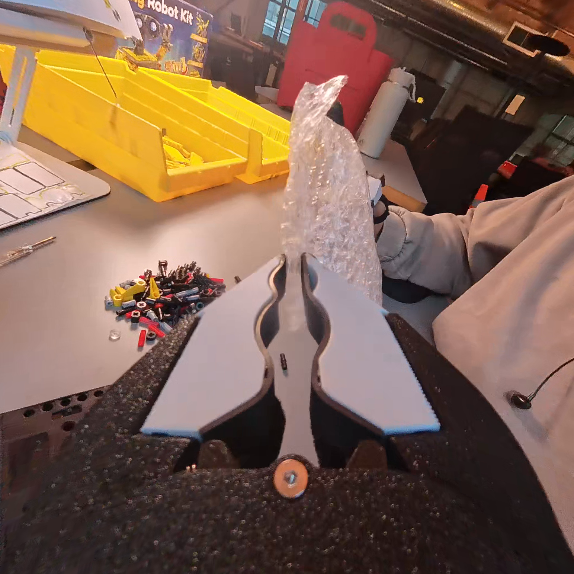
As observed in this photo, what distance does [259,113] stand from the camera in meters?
0.720

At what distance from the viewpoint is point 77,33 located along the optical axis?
0.307 m

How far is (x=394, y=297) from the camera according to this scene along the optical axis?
455 millimetres

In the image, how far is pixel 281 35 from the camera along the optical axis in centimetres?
481.4

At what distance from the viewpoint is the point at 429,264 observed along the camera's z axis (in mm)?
462

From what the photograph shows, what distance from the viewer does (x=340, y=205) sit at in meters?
0.164

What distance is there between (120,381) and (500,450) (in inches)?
3.41

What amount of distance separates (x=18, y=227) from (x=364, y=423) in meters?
0.384

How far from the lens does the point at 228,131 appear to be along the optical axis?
1.788 ft

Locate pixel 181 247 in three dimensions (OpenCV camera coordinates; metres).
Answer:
(-0.127, -0.048, 0.374)

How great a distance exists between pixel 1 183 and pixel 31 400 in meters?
0.263

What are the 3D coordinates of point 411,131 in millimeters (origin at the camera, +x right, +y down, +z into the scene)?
(2012, -2468, 4693)

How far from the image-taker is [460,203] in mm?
1178

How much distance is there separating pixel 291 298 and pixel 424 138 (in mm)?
1798

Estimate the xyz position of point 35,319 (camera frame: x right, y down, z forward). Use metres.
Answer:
(-0.194, 0.025, 0.243)

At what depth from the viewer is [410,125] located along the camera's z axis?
483.3 centimetres

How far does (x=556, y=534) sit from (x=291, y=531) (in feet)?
0.143

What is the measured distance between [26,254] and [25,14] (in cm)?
20.2
